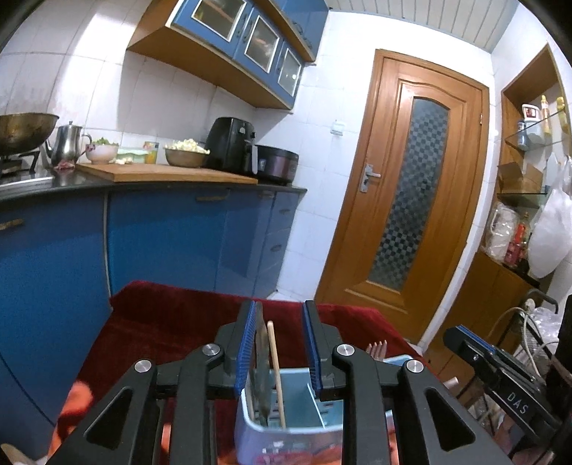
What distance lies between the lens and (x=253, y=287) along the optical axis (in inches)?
50.43

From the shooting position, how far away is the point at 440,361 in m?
0.92

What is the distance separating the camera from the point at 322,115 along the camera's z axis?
4.524 ft

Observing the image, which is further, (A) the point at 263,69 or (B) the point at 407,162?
(B) the point at 407,162

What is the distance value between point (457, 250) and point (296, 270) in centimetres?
112.8

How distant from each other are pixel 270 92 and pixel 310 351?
1368 mm

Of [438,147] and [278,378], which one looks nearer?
[278,378]

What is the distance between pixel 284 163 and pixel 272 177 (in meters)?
0.10

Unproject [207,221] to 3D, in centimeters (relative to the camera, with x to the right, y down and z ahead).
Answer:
(-26.5, -3.9, 74.5)

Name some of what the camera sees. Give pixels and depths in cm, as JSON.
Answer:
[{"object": "kitchen counter", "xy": [148, 186], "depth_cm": 46.9}, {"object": "wooden stick", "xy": [276, 371], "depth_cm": 16.1}, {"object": "cloth-covered tabletop", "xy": [167, 319], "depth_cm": 32.0}]

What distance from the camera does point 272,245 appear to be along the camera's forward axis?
1352mm

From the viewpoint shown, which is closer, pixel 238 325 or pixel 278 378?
pixel 238 325

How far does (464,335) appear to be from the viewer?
0.13 metres

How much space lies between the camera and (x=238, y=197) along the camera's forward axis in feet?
2.85

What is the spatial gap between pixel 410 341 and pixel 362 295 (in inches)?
21.03

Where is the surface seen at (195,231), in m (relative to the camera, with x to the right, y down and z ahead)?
(-0.291, -0.007, 0.701)

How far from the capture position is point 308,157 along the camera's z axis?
4.801 ft

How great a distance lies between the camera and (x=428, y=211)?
4.024ft
